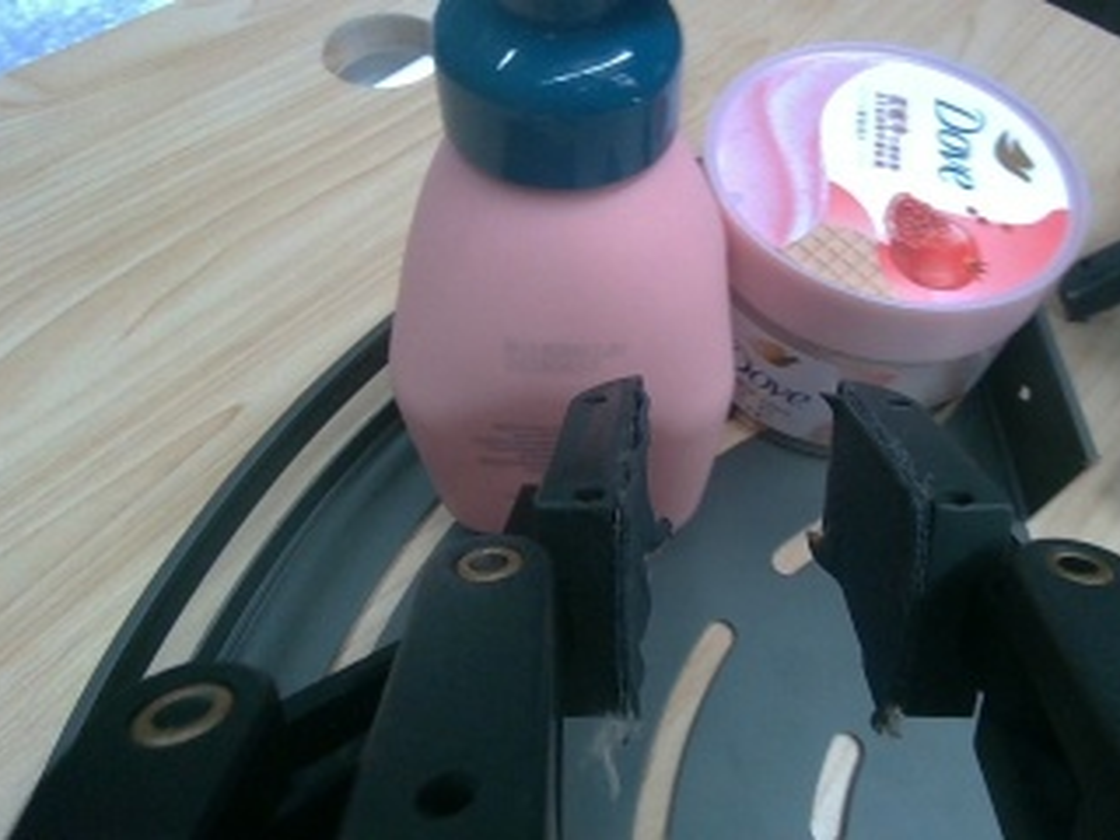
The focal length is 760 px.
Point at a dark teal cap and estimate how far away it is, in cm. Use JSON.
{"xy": [558, 68], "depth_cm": 10.4}
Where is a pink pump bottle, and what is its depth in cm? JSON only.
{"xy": [561, 274], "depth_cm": 12.4}
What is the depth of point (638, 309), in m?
0.13
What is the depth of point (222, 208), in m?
0.26
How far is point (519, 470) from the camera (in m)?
0.16
